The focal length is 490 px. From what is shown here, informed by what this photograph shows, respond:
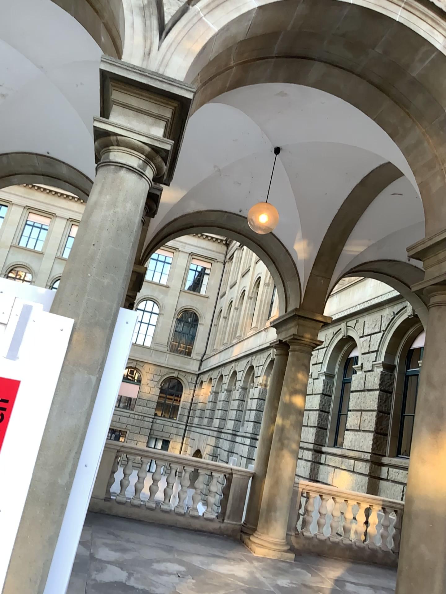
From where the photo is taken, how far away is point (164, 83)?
3158 mm

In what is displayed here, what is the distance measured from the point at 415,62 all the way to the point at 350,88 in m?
0.71

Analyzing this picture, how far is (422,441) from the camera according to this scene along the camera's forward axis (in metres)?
3.89

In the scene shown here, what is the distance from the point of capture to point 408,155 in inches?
190

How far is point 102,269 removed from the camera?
2.98 metres

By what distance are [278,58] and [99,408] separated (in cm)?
340

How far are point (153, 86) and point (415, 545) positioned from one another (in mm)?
3889

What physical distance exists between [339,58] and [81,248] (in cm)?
302

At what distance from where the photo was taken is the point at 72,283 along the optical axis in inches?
115

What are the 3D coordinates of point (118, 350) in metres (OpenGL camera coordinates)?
(-0.67, -0.39, -3.21)

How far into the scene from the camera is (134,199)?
310 centimetres

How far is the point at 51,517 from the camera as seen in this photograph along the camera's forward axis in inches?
106

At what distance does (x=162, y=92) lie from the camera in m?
3.18

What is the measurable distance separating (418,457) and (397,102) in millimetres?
3123

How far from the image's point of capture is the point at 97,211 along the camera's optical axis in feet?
9.98

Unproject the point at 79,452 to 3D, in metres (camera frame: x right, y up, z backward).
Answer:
(-0.86, -0.97, -2.95)

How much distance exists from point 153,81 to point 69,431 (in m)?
2.20

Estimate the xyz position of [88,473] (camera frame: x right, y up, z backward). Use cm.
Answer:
(-85, -117, -315)
